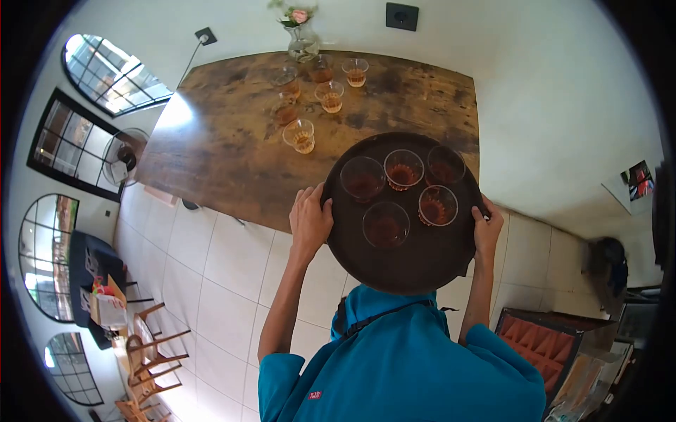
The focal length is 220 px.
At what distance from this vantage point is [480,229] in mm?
352

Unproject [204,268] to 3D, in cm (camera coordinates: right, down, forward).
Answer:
(-120.2, 48.0, 160.3)

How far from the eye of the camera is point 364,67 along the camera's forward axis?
1.578ft

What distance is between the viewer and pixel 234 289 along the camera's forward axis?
1496 mm

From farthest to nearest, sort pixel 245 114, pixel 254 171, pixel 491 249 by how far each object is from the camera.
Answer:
pixel 245 114 → pixel 254 171 → pixel 491 249

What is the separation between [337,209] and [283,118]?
27.5cm

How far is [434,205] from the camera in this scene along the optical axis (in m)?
0.403

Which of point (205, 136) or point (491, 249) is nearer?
point (491, 249)

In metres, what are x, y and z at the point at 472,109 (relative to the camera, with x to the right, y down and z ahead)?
(0.369, -0.292, 0.465)

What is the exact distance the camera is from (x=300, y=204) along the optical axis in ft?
1.282

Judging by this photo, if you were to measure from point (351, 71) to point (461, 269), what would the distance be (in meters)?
0.556

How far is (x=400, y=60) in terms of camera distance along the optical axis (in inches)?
20.52

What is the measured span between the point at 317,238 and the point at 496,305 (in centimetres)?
175.5

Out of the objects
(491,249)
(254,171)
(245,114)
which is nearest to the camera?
(491,249)

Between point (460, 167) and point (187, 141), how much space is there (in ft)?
2.657

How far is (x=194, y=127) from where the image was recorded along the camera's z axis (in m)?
0.578

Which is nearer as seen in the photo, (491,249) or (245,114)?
(491,249)

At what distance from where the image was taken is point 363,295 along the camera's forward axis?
0.589 metres

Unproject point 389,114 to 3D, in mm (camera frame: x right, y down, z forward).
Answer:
(122, -249, 487)

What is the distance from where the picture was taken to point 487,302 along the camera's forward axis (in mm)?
334

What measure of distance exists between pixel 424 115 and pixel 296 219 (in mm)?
404

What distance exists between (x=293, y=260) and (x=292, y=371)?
20.3 centimetres
